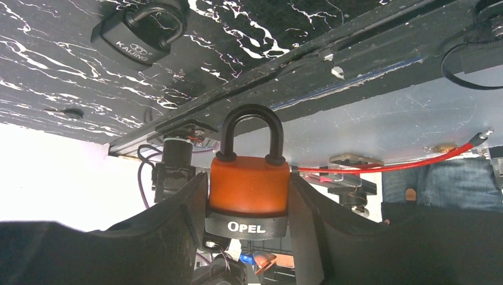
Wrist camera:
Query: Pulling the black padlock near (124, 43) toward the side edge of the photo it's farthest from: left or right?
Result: right
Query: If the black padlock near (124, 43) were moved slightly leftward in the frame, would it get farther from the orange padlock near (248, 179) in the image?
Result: yes
